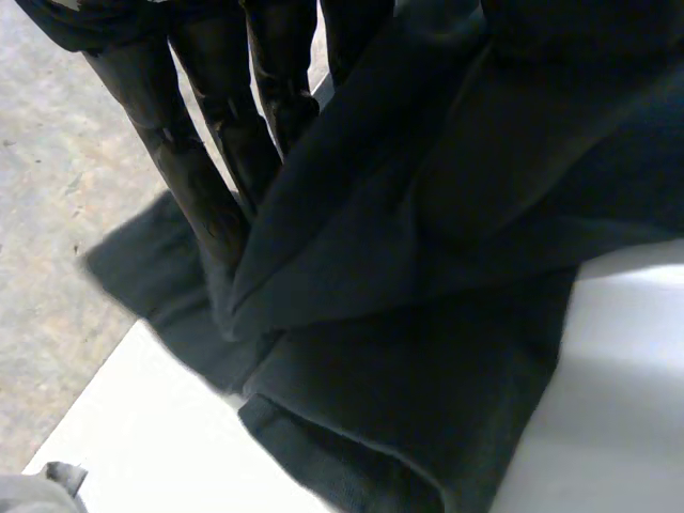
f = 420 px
1. how far away is point <36, 231> from the camera in this shot
Answer in cm.
The z-distance from the camera to point <36, 231> is 44.0 centimetres.
2. Estimate the true distance between point <3, 233> and point <52, 66>. Answer in cm.
The direct distance between point <3, 233> and point <52, 66> works out to 18.6 centimetres.
3. At what distance from the camera does point <24, 366> appear? Answer in cm.
The camera depth at point <24, 366> is 43.4 centimetres.
4. Point <52, 66> — depth? Answer in cm.
The distance between the camera and point <52, 66> comes out to 44.9 centimetres.
5. Please tell me the depth of point <64, 295> as seen from the camera. Answer in cm.
Point <64, 295> sits 45.4 centimetres from the camera.
6. From this vantage point, how far off is point <24, 179>? Answer in cm.
From where the picture was taken, point <24, 179> is about 43.5 centimetres away.
7. What depth does the camera see point <3, 233> at? Answer in cm.
The picture puts point <3, 233> at a depth of 42.5 centimetres.
